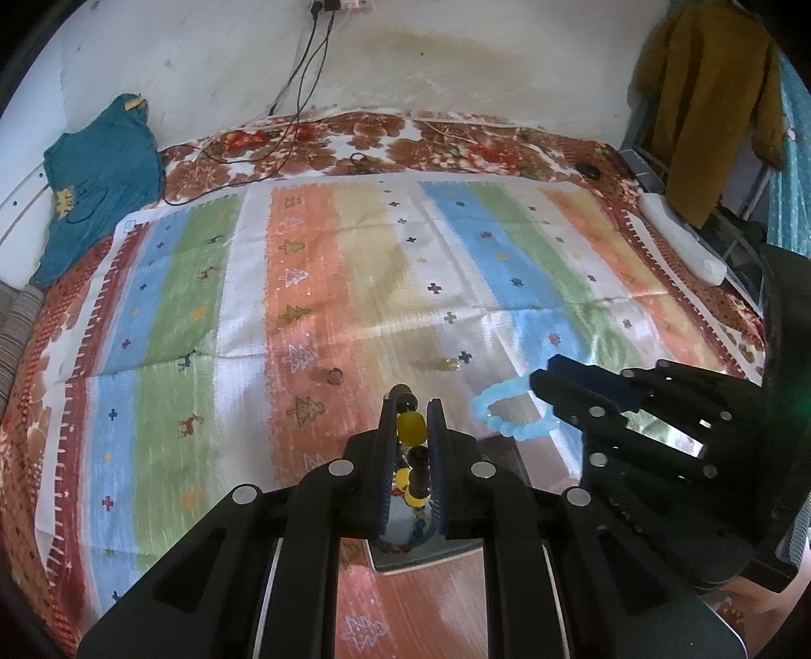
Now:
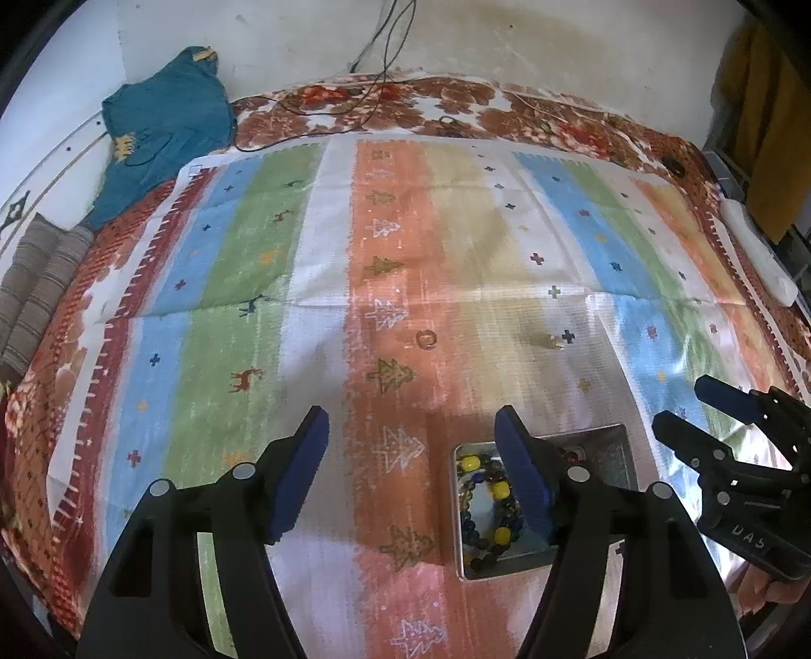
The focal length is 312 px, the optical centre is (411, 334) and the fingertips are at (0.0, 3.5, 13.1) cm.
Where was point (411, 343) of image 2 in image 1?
[322, 381]
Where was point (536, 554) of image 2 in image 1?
[453, 552]
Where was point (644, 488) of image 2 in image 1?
[558, 492]
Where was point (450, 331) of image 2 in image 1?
[355, 366]
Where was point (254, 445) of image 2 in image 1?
[203, 481]
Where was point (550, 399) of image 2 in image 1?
[450, 416]
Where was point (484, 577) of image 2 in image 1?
[410, 574]
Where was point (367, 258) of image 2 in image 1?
[281, 307]
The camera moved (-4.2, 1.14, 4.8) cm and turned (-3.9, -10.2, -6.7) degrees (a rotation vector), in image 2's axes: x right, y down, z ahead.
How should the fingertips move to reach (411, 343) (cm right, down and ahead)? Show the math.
In image 1: (322, 381)
Lens distortion: too large to triangulate
Depth by eye ≈ 29.6 cm
Right of the camera = (x - centre x) · depth / focal length = (411 - 411) · 29.6 / 312 = 0.0 cm
Down from the camera = (y - centre y) · depth / focal length = (343 - 334) · 29.6 / 312 = 0.9 cm
From the fingertips = (right, down, depth) - fingertips = (0.0, 0.9, 29.6) - (0.0, 3.5, 13.1) = (0.0, -2.6, 16.5) cm
Would the fingertips close on that exact spot? no
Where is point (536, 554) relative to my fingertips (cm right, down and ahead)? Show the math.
In image 1: (453, 552)
Lens distortion: too large to triangulate
Depth by eye ≈ 18.4 cm
Right of the camera ≈ 9.7 cm
Down from the camera ≈ 17.2 cm
From the fingertips = (right, down, depth) - fingertips = (9.7, 17.2, 18.4) - (0.0, 3.5, 13.1) = (9.7, 13.7, 5.3) cm
Would the fingertips close on that exact spot? no
